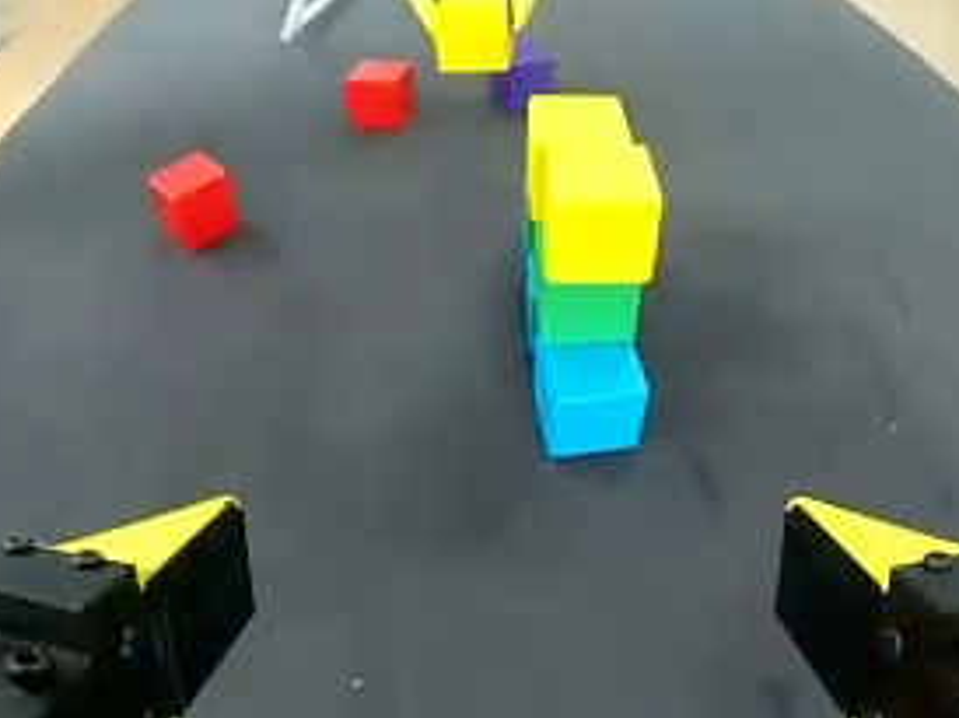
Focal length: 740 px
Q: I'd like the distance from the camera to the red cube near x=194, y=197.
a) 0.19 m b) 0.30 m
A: b
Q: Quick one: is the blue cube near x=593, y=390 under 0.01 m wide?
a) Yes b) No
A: b
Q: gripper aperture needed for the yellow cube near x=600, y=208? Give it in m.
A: 0.03 m
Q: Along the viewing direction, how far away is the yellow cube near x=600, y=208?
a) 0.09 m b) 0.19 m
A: b
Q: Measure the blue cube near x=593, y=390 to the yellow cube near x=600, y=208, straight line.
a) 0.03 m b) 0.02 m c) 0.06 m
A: c
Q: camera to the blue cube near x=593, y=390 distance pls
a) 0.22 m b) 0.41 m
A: a
